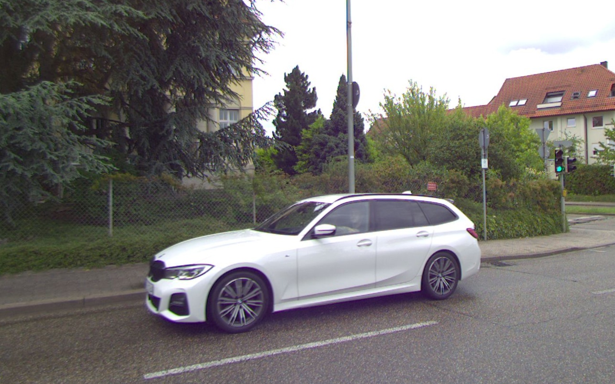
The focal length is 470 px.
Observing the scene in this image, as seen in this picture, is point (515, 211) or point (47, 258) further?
point (515, 211)

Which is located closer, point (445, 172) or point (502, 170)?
point (445, 172)

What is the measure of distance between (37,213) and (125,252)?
191 inches

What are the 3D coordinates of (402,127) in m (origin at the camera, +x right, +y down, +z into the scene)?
(4.02, -2.60, 19.36)

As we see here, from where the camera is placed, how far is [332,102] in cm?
2254

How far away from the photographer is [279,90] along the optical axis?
25.8 metres

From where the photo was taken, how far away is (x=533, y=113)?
49395 millimetres

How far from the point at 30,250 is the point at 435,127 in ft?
46.8

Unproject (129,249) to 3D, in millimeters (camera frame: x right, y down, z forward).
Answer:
(-3269, 1018, 9212)

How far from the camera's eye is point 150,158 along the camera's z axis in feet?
41.7

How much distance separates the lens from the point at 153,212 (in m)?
11.9

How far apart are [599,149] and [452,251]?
130ft

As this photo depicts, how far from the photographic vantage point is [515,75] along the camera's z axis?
56.8 metres

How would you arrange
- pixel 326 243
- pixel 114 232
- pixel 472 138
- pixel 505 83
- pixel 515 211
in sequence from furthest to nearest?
pixel 505 83, pixel 472 138, pixel 515 211, pixel 114 232, pixel 326 243

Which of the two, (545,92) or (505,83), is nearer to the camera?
(545,92)

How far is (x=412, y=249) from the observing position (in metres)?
6.20

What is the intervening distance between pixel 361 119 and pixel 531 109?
35.6m

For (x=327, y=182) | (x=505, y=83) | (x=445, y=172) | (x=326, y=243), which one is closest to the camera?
(x=326, y=243)

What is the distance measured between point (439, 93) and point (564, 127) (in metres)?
35.2

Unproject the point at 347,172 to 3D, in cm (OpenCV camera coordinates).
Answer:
(94, -43, 1080)

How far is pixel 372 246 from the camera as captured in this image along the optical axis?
590 centimetres

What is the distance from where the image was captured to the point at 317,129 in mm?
23828

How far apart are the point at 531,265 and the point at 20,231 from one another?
1041 cm
